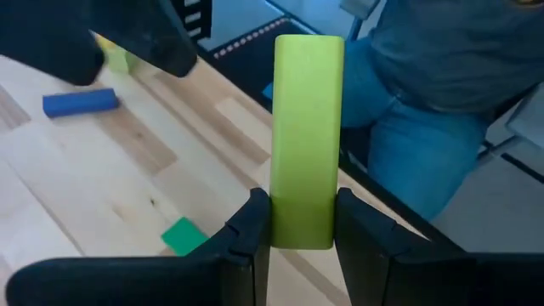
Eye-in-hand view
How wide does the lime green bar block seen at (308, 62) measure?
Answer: 2.3 centimeters
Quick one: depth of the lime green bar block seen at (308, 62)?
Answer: 9.4 centimeters
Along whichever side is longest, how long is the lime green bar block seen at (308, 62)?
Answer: 7.4 centimeters
